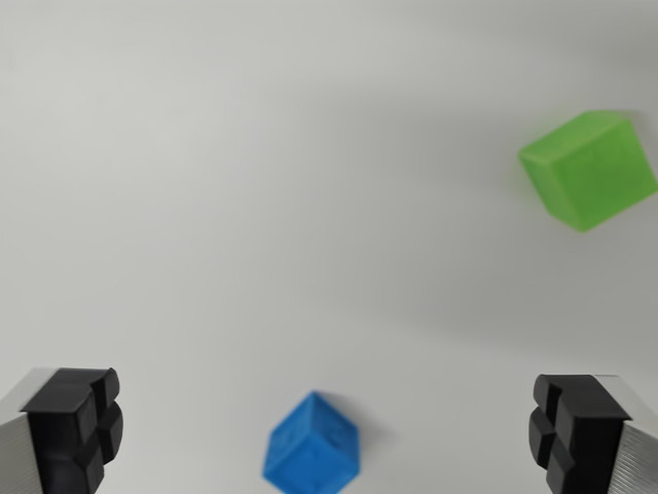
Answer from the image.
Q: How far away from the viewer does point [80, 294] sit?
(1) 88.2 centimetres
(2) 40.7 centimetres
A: (2) 40.7 centimetres
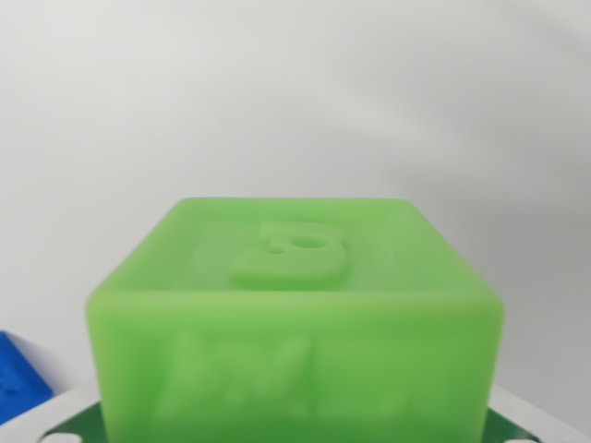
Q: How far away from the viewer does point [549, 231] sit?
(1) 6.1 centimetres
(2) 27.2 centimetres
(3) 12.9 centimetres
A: (2) 27.2 centimetres
